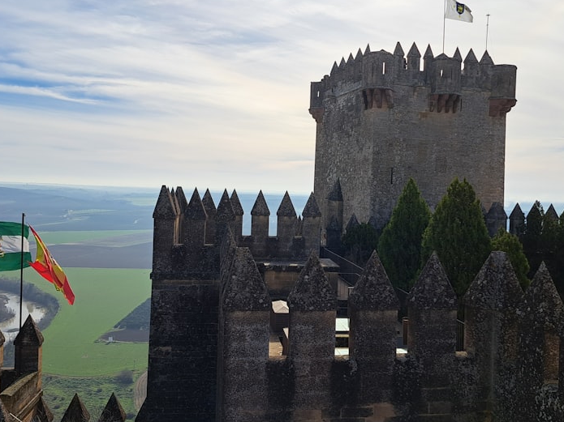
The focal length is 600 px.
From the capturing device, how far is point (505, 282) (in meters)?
9.40

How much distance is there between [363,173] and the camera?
30.2 meters

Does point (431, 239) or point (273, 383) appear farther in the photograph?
point (431, 239)

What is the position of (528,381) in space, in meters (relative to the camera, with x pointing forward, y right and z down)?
(8.70, 3.55, 2.45)

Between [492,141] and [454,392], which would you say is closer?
[454,392]

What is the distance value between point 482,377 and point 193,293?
24.1ft

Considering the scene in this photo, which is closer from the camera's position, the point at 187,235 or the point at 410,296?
the point at 410,296

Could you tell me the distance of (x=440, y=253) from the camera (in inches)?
751

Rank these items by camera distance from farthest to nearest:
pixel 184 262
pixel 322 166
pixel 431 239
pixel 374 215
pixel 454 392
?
pixel 322 166 → pixel 374 215 → pixel 431 239 → pixel 184 262 → pixel 454 392

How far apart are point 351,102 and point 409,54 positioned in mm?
3727

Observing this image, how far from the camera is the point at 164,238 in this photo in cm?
1453

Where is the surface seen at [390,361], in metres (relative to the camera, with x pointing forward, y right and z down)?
(9.57, 1.72, 2.39)

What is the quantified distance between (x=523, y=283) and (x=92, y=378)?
214 feet

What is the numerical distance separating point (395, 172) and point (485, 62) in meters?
7.66

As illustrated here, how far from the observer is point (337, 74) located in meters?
33.2

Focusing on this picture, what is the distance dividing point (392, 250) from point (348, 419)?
13646mm

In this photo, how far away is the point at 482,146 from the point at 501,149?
117 cm

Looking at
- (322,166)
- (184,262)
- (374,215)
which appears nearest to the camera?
(184,262)

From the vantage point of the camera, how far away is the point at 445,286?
31.6 feet

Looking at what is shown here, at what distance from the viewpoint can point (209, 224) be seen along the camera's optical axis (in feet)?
54.6

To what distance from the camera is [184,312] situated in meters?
14.7

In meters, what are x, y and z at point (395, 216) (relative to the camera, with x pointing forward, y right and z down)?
(23.24, 4.37, 0.22)

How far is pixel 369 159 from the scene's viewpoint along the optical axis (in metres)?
29.7
